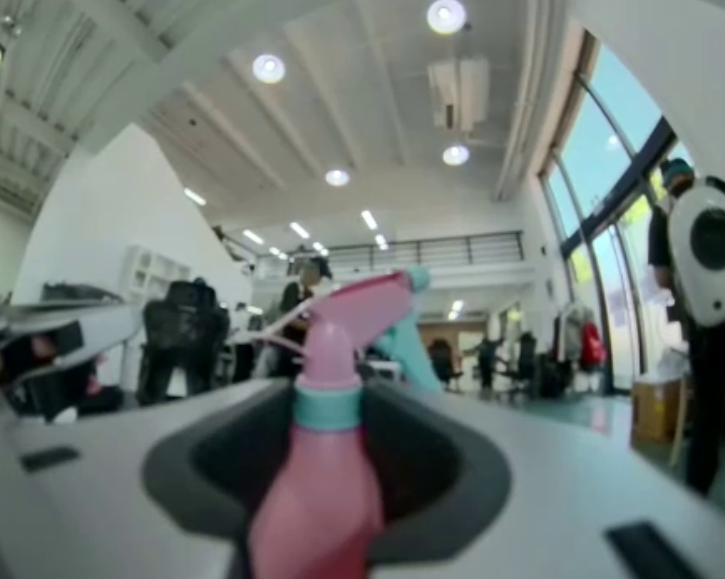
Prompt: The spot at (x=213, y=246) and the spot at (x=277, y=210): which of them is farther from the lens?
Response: The spot at (x=277, y=210).

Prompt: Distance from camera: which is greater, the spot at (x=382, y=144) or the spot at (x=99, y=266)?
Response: The spot at (x=382, y=144).

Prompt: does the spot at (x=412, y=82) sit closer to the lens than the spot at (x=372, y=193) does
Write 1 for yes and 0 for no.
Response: 1

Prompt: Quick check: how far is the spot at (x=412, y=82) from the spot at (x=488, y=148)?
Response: Approx. 2.41 metres.

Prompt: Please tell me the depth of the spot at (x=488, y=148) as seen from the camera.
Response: Approx. 5.15 metres.

